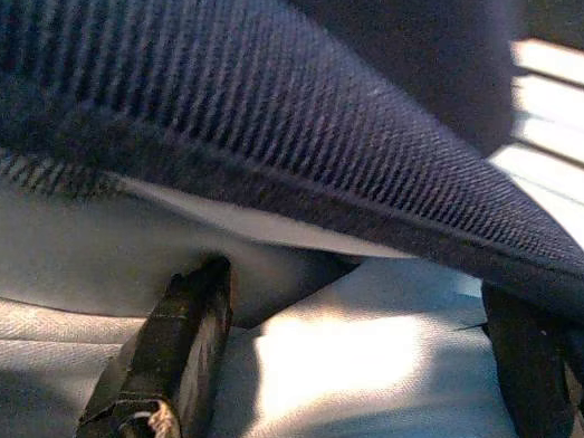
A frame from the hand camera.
[request] How far is the surface at <182, 401> from where the picture was taken? Report lengths in cm. Round it.
[reply] about 7 cm
[request] what depth is the surface at <105, 370> at
Report lengths in cm. Round it.
[reply] about 7 cm
[request] If you measured from the camera, would the surface at <498, 333> or the surface at <111, 387> be closer?
[reply] the surface at <111, 387>
[request] quick q: the surface at <384, 370> under 6 cm from the cam? True or false?
[reply] false
[request] The surface at <524, 350> — depth? Report lengths in cm. Round it.
[reply] about 8 cm
[request] Estimate the true distance between the surface at <384, 370> and the surface at <524, 350>. Report lengths in cm. Round it.
[reply] about 3 cm
[request] What's the distance from my viewpoint to the surface at <353, 418>? Report lengths in cm. Round it.
[reply] about 9 cm
